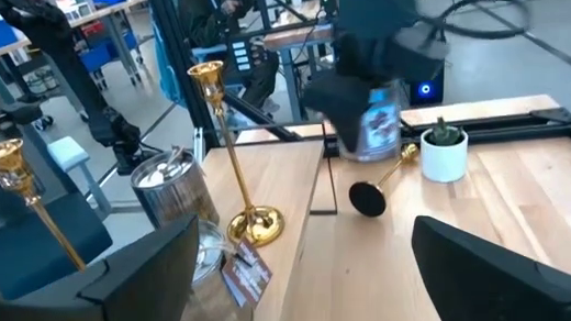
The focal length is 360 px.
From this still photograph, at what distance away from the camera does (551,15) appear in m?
3.910

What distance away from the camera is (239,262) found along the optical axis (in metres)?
0.270

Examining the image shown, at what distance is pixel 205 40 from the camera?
2.188 metres

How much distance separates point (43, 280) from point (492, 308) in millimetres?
1419

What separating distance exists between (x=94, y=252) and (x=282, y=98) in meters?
1.625

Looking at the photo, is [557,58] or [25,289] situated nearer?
[25,289]

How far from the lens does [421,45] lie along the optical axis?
0.358 meters

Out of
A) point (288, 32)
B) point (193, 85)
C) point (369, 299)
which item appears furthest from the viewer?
point (288, 32)

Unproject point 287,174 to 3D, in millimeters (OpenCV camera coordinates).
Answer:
(2, 19, 499)

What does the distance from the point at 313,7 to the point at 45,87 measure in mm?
3215

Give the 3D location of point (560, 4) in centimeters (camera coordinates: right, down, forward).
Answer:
(311.0, -175.3, 412.7)

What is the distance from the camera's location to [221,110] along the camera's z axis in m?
0.336

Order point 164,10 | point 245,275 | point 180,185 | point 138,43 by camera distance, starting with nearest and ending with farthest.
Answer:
1. point 245,275
2. point 180,185
3. point 164,10
4. point 138,43

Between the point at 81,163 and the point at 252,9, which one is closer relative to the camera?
the point at 81,163

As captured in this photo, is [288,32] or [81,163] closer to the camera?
[81,163]

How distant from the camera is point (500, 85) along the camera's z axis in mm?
2807

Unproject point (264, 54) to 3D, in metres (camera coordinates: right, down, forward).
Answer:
(-0.128, -0.627, 2.126)

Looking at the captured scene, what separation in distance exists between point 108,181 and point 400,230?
8.760 feet

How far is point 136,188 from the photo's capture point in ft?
1.232

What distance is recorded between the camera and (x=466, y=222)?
553 millimetres

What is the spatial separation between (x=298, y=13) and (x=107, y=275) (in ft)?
7.330

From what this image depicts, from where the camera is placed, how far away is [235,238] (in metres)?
0.400

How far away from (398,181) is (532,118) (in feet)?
1.034
